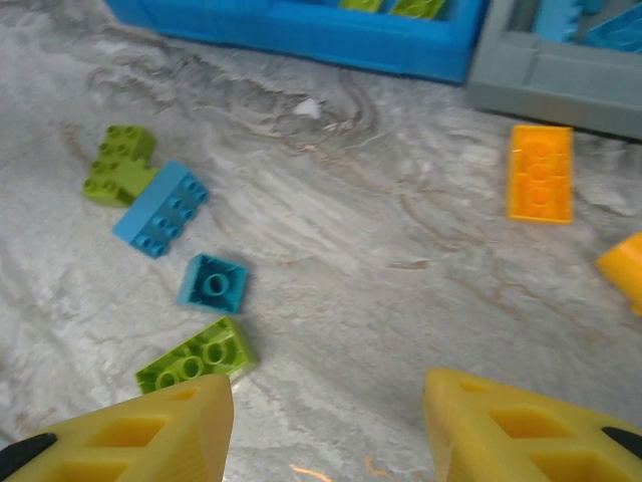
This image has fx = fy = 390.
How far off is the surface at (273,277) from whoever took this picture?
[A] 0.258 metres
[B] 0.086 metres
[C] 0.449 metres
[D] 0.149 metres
A

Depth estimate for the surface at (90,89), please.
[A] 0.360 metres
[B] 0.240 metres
A

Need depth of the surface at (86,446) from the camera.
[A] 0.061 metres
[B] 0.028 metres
A

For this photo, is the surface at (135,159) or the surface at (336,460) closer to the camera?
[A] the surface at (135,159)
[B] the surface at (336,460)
B

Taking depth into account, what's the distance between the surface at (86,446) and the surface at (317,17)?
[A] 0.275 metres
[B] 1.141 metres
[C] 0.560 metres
A

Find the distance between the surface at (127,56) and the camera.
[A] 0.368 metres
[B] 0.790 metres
A

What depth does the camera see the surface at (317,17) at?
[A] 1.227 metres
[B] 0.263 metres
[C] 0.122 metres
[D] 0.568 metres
B

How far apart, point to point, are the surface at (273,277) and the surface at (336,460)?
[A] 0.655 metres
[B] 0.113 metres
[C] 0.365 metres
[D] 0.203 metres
B

